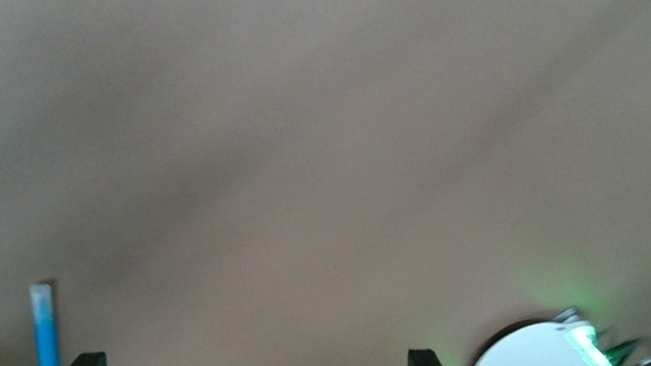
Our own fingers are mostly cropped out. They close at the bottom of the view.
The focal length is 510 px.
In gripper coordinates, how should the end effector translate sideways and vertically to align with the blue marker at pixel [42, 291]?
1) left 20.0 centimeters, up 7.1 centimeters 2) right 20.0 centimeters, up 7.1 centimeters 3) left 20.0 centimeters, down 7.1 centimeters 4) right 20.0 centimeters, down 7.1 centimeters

3)

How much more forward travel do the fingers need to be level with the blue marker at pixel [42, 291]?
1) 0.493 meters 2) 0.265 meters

2)

